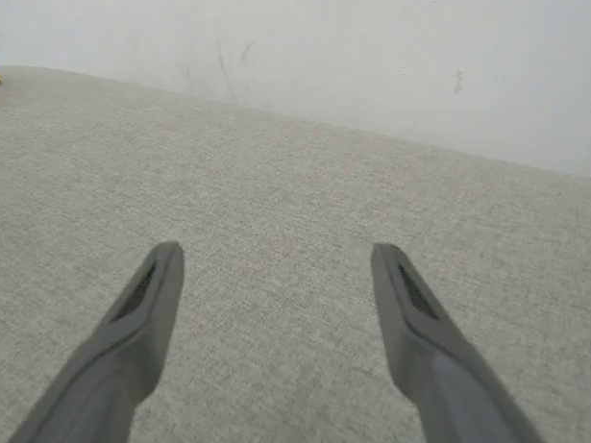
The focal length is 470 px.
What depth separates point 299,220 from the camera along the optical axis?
0.212 m

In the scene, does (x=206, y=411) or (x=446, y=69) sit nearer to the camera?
(x=206, y=411)

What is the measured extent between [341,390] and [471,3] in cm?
36.0

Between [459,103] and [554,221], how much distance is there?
24.2 centimetres

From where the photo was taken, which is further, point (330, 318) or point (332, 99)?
point (332, 99)

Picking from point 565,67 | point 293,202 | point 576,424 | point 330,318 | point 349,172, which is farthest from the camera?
point 565,67

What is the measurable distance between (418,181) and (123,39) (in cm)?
52.5

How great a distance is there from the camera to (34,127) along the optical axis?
32.0 centimetres

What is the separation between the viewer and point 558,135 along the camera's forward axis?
0.397m

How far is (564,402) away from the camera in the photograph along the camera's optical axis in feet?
0.428

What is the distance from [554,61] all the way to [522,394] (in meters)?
0.327

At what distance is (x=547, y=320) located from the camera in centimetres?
15.7

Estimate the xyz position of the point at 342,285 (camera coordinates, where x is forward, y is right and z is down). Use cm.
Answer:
(17.2, 1.7, 2.3)

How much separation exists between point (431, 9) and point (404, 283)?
0.371 m

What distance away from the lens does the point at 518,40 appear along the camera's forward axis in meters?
0.380

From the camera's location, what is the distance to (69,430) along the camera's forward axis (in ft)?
0.209

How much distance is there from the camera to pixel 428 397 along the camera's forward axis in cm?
7.9

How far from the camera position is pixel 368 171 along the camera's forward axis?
10.25 inches

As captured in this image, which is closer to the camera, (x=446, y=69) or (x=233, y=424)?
(x=233, y=424)

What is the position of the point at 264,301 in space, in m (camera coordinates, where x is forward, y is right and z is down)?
(0.165, -0.011, 0.028)

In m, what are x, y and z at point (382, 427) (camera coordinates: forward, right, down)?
(0.124, 0.023, 0.054)

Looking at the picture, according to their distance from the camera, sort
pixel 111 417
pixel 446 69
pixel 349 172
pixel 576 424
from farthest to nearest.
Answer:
pixel 446 69 → pixel 349 172 → pixel 576 424 → pixel 111 417

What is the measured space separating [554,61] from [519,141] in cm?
7.0
